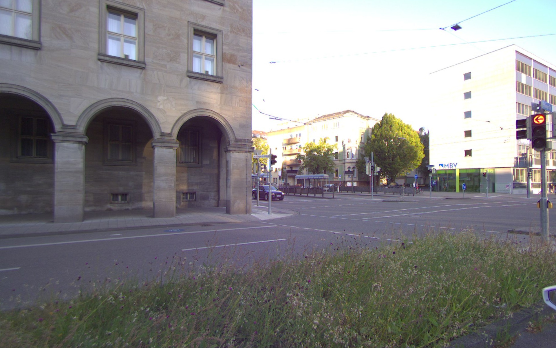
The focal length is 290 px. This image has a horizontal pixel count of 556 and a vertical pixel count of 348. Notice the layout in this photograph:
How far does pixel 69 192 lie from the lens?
11365 millimetres

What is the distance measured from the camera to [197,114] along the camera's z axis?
1418cm

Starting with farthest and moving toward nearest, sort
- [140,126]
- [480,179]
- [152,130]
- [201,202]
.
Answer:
[480,179] > [201,202] > [140,126] > [152,130]

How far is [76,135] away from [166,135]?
11.2 feet

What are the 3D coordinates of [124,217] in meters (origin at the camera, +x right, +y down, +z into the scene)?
(-6.67, 1.71, 12.19)

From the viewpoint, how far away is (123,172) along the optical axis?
50.4 ft

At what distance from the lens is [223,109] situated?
47.9 feet

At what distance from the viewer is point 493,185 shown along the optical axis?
47.0 m

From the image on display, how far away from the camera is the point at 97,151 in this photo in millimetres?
14759

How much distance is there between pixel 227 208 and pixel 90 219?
19.7 feet

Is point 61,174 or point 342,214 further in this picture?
point 342,214

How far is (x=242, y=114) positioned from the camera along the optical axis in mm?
15173

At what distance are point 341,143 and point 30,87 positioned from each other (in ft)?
192

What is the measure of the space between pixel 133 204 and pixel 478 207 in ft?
65.2

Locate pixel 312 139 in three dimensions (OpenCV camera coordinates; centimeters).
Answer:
(840, -919, 7396)

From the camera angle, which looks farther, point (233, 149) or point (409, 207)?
point (409, 207)

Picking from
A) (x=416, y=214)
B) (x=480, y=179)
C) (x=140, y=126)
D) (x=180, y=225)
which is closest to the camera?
(x=180, y=225)

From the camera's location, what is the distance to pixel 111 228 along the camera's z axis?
1033 cm

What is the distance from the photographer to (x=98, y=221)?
440 inches

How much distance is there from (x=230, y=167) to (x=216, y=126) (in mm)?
4303

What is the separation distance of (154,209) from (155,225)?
204 cm

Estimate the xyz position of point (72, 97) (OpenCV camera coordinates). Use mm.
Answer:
(-8336, -3019, 11432)

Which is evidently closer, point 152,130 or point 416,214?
point 152,130
